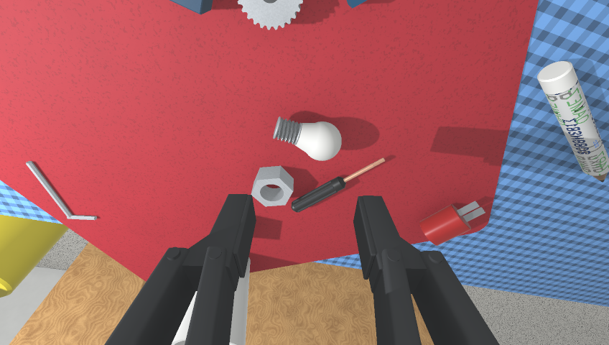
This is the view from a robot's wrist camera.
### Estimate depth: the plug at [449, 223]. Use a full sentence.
The distance between the lens and the plug at [449, 223] is 9.4 inches.

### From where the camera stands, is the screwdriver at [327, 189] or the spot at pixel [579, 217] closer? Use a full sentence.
The nearer to the camera, of the screwdriver at [327, 189] and the spot at pixel [579, 217], is the screwdriver at [327, 189].

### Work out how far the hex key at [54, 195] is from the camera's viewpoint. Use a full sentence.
The hex key at [54, 195] has a depth from the camera of 9.4 inches.

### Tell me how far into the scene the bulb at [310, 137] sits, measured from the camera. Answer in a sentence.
The distance from the camera to the bulb at [310, 137] comes out to 6.9 inches.

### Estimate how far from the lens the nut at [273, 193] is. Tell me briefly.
The nut at [273, 193] sits 9.1 inches from the camera.

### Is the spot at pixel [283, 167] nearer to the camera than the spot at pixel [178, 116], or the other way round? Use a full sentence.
In the comparison between the spot at pixel [178, 116] and the spot at pixel [283, 167], the closer to the camera is the spot at pixel [178, 116].

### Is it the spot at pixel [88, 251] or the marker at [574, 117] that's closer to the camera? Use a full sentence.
Of the spot at pixel [88, 251] and the marker at [574, 117], the lower depth value goes to the marker at [574, 117].

